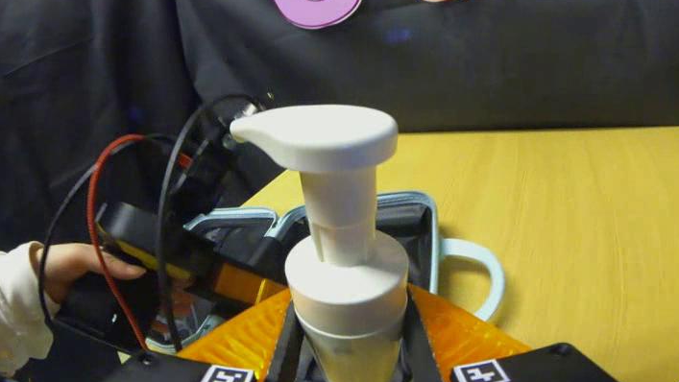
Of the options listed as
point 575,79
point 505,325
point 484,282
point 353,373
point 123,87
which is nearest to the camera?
point 353,373

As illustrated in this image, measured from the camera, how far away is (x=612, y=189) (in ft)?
1.185

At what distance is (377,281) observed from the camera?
99mm

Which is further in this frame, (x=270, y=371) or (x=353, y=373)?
(x=353, y=373)

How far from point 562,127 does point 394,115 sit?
0.406 m

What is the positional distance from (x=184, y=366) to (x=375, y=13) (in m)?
0.706

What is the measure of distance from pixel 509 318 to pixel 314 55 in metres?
0.726

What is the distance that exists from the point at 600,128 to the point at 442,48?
421mm

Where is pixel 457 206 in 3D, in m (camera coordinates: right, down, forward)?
(0.193, 0.033, 0.480)

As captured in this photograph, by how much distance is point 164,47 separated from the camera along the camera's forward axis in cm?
77.5

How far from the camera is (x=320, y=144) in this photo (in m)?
0.075

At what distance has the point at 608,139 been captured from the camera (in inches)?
18.04

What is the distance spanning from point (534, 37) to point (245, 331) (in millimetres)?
669

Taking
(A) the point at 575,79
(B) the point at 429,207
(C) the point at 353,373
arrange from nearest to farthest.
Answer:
(C) the point at 353,373 < (B) the point at 429,207 < (A) the point at 575,79

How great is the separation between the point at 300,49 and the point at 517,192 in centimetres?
62.1

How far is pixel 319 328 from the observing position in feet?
0.358

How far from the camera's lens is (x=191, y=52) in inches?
32.67

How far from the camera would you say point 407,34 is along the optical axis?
0.563 meters

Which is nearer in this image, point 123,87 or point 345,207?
point 345,207

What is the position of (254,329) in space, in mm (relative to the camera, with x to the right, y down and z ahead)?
(-34, 64, 110)

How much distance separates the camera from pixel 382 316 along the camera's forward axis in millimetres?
103

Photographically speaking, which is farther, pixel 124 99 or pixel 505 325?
pixel 124 99

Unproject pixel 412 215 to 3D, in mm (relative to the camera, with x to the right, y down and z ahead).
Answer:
(102, 40, 423)
